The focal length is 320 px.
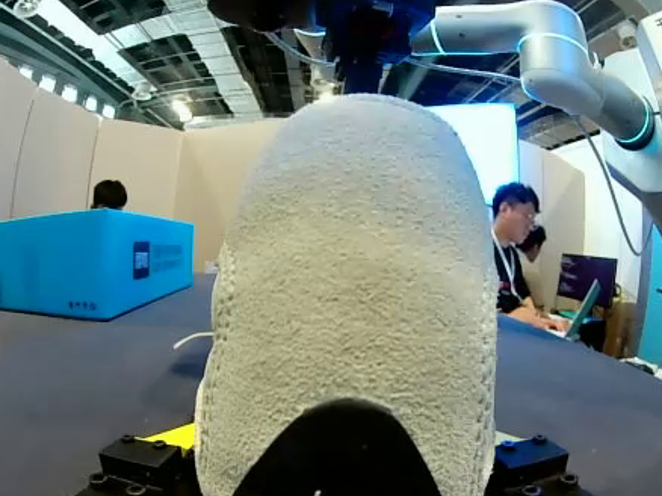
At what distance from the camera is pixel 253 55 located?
4215 mm

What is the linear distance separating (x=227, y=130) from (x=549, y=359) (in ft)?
8.979

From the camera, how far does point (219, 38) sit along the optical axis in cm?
332.1

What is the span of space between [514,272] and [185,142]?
107.18 inches

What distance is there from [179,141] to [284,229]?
3011 millimetres

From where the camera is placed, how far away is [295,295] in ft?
0.201

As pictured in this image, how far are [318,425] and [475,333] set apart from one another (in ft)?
0.122

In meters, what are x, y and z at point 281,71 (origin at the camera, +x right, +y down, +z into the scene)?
(-0.792, -2.921, 4.643)

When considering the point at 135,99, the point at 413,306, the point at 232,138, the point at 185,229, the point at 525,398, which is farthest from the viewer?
the point at 135,99

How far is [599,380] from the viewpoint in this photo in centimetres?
21.2

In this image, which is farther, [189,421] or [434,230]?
[189,421]

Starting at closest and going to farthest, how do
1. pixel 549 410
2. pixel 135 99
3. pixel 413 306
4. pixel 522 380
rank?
pixel 413 306, pixel 549 410, pixel 522 380, pixel 135 99

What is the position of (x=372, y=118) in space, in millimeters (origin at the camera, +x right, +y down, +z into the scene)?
(10, -34, 77)

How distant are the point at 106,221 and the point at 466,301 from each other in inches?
16.04

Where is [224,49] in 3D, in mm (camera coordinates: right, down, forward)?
(-1419, -2771, 3579)

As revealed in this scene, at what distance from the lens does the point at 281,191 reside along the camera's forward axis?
71mm

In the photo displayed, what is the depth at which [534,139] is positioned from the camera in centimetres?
355.9

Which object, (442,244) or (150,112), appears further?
(150,112)

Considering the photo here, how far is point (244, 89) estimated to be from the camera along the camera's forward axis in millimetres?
4601

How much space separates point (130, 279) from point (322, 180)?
43.4 cm

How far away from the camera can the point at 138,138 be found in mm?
2209

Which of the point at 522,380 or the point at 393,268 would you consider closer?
the point at 393,268

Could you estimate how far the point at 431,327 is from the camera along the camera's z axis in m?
0.059
